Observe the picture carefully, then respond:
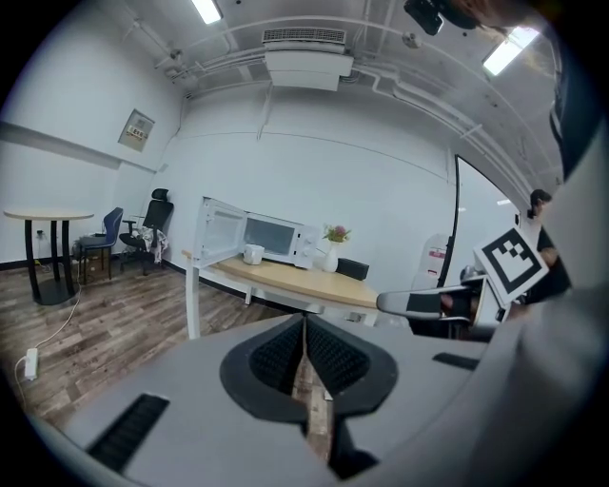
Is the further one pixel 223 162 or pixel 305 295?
pixel 223 162

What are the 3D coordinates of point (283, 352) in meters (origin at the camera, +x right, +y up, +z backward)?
(-0.014, -0.069, -0.078)

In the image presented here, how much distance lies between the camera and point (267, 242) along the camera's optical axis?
843 millimetres

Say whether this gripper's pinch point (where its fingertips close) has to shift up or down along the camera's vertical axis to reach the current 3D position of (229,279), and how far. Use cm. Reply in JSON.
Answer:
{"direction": "down", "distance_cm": 11.1}

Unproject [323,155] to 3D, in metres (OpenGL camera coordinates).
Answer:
(0.223, 1.068, -1.573)

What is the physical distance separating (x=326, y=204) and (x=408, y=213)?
40.10 inches

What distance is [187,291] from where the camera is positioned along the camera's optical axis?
2.120 feet

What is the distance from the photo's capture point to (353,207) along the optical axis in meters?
1.56

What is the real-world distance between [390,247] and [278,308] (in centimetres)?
154.5

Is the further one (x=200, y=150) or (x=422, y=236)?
(x=200, y=150)

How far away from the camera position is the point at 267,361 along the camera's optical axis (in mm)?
65

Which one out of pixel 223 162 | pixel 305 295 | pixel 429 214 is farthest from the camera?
pixel 223 162

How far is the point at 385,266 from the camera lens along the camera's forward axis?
5.091ft

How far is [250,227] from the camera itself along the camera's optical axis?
0.81 m

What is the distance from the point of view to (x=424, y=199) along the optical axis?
1488 mm

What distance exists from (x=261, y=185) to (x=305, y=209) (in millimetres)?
626

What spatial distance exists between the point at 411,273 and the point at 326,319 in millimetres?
1965

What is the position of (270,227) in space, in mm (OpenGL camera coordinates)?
(-199, 94, -829)

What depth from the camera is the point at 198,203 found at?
171.5 cm

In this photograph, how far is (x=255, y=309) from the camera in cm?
156.4

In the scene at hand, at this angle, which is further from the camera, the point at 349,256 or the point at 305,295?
the point at 349,256

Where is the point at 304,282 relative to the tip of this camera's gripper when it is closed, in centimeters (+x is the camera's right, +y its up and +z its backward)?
(-1.0, -12.1, -51.6)

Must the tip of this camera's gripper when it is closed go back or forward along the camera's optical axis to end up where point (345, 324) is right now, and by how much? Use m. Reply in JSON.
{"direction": "back", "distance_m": 0.021}

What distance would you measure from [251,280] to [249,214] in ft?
1.26

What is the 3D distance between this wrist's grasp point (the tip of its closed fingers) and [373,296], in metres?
0.64

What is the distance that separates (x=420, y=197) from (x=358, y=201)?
858mm

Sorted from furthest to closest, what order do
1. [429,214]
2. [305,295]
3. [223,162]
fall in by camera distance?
[223,162] > [429,214] > [305,295]
